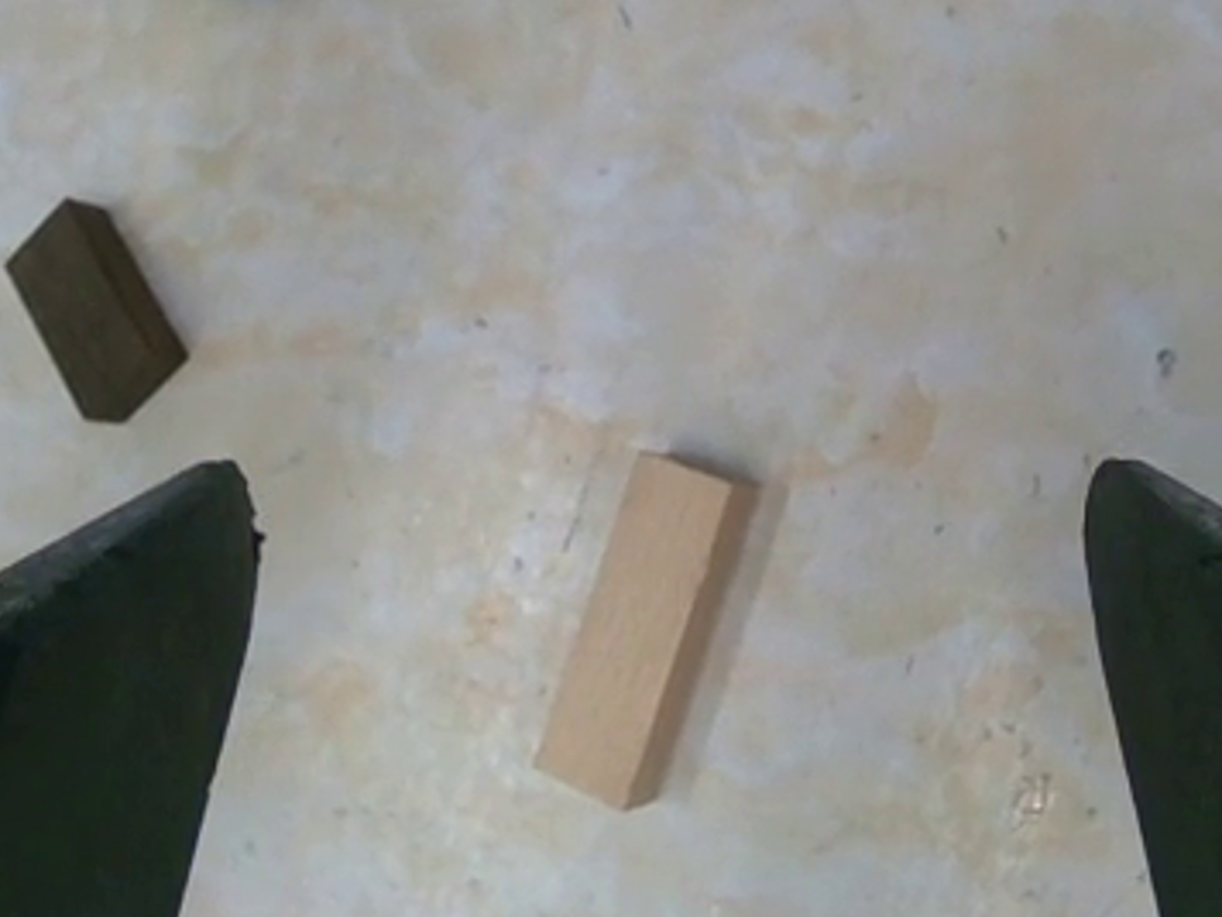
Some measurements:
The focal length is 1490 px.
Q: To bring the dark block @ <94, 314> to the light block @ <643, 630>, should the robot move it toward the left or the right side of the image?
A: Right.
Q: Assuming the dark block @ <94, 314> stays put, should the light block @ <643, 630> be carried down or up in the picture to reach it?
A: Up.
